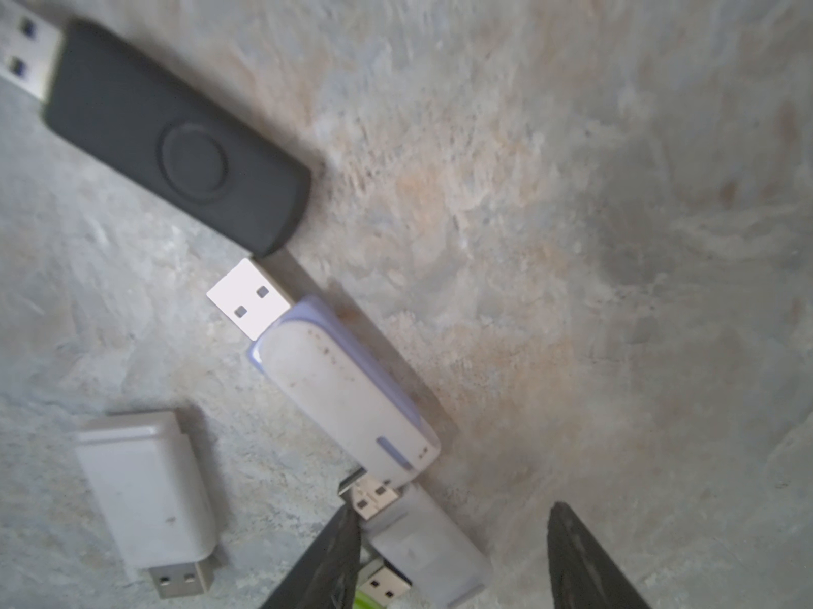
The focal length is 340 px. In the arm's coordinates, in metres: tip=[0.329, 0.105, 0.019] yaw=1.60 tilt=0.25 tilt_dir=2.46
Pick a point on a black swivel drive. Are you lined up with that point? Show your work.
Black swivel drive: at (180, 143)
Going straight down, the gripper lands at: (449, 496)
Error right in the image ≈ -0.051 m
Error up in the image ≈ 0.087 m
Image right, in the arm's axes = (cos(yaw), sin(yaw)) = (cos(1.60), sin(1.60)) = (-0.029, 1.000)
Image up, in the arm's axes = (-sin(yaw), cos(yaw)) = (-1.000, -0.029)
Move = error right * image right + error up * image up = -0.051 * (-0.029, 1.000) + 0.087 * (-1.000, -0.029) = (-0.086, -0.054) m
Target = tip + move = (0.329, 0.105) + (-0.086, -0.054) = (0.243, 0.051) m
Distance to move = sqrt((-0.086)^2 + (-0.054)^2) = 0.102 m
Lined up (within 0.02 m)? 0.102 >= 0.02, so no
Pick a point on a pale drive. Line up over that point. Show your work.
Pale drive: at (433, 547)
Going straight down, the gripper lands at: (449, 496)
Error right in the image ≈ -0.005 m
Error up in the image ≈ -0.013 m
Image right, in the arm's axes = (cos(yaw), sin(yaw)) = (cos(1.60), sin(1.60)) = (-0.029, 1.000)
Image up, in the arm's axes = (-sin(yaw), cos(yaw)) = (-1.000, -0.029)
Move = error right * image right + error up * image up = -0.005 * (-0.029, 1.000) + (-0.013) * (-1.000, -0.029) = (0.013, -0.005) m
Target = tip + move = (0.329, 0.105) + (0.013, -0.005) = (0.342, 0.100) m
Distance to move = sqrt(0.013^2 + (-0.005)^2) = 0.014 m
Lined up already (within 0.02 m)? 0.014 < 0.02, so yes
